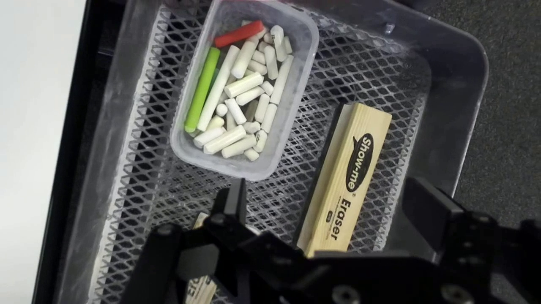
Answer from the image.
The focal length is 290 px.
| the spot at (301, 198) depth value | 0.300 m |
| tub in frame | Yes |
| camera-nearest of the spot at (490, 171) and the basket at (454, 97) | The basket at (454, 97) |
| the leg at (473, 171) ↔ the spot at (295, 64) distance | Leg not visible |
